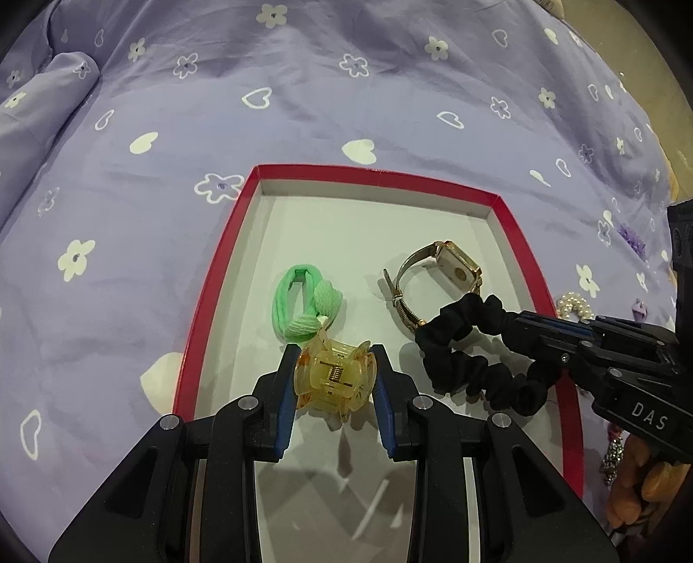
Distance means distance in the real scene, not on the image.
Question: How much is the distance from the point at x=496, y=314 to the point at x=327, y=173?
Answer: roughly 15.4cm

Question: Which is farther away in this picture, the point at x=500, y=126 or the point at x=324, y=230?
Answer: the point at x=500, y=126

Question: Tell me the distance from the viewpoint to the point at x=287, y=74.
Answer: roughly 25.0cm

